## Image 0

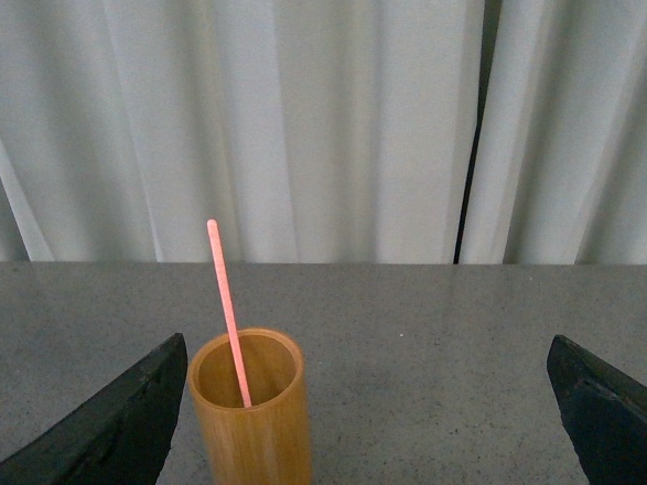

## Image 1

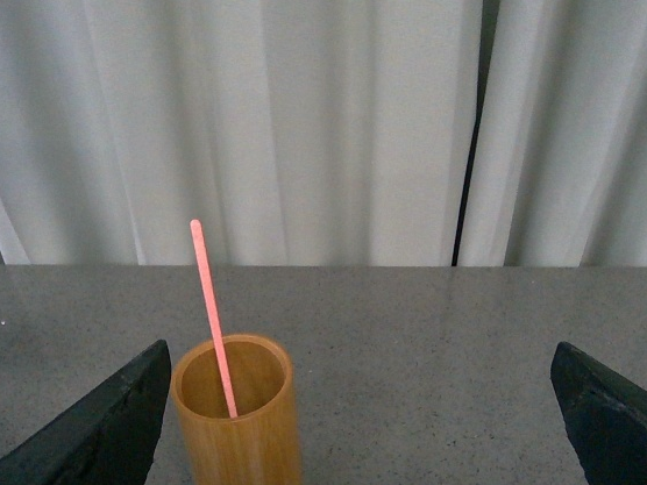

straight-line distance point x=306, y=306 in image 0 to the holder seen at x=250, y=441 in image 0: 29.0cm
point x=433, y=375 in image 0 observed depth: 45.9cm
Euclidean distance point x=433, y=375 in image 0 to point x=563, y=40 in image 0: 42.7cm
